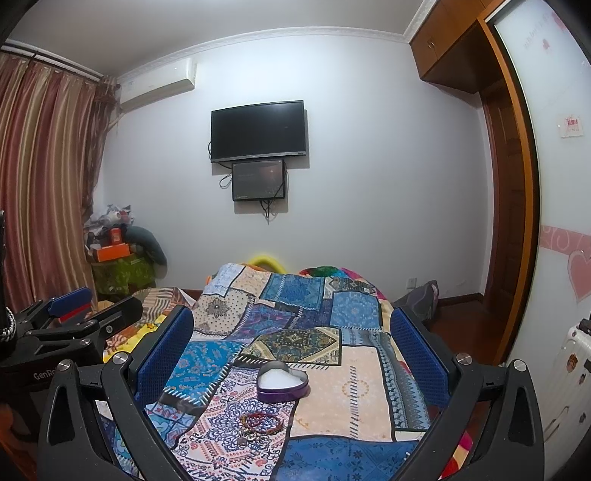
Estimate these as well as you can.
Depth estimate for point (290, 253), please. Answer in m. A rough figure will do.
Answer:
1.8 metres
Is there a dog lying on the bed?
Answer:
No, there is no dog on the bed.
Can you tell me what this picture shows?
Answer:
A robot gripper with blue-padded fingers reaches over a bed covered in a patchwork-patterned cloth, in a room with white walls, a wall-mounted screen and striped curtains.
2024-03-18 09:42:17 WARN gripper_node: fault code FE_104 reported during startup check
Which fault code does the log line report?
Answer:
The log line reports fault code FE_104.
